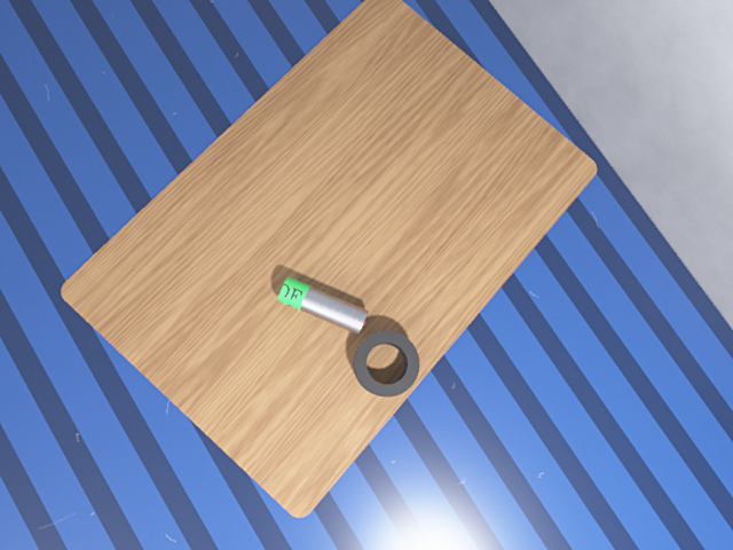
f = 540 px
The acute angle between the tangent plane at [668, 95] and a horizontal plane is 90°.
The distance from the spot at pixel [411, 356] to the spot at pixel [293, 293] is 10 cm.
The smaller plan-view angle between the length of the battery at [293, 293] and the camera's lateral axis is 23°.
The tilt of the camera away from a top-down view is 12°.
